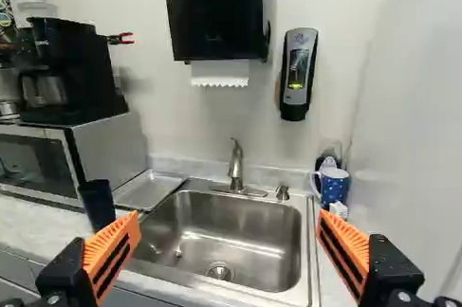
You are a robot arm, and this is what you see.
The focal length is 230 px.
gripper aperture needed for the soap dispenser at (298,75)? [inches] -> About 4.1 inches across.
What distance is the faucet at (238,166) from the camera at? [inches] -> Roughly 35.6 inches.
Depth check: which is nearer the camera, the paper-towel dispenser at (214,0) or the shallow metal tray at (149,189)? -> the paper-towel dispenser
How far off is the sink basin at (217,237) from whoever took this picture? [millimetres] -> Its depth is about 958 millimetres.
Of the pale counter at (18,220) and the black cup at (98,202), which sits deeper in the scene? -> Probably the pale counter.
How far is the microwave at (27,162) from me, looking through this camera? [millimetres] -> Somewhere near 794 millimetres.
